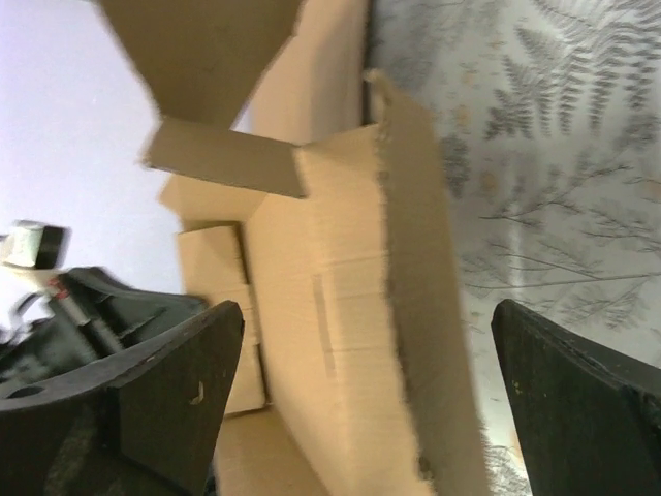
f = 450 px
What's the range from the camera to the surface at [23, 24]? Round it. -> I'd estimate 30 inches.
What's the range from the camera to the surface at [342, 167]? Round it. -> I'd estimate 7 inches.
What's the range from the camera to the surface at [225, 196]? Round it. -> I'd estimate 14 inches.
What's the range from the camera to the surface at [77, 403]? Round it. -> I'd estimate 3 inches.
